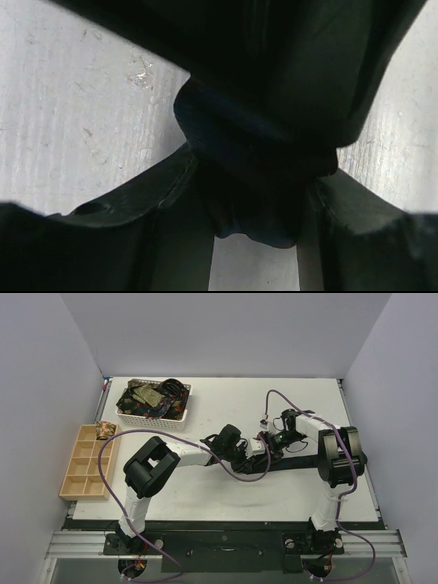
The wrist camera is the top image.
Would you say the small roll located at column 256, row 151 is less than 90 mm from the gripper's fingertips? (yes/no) Yes
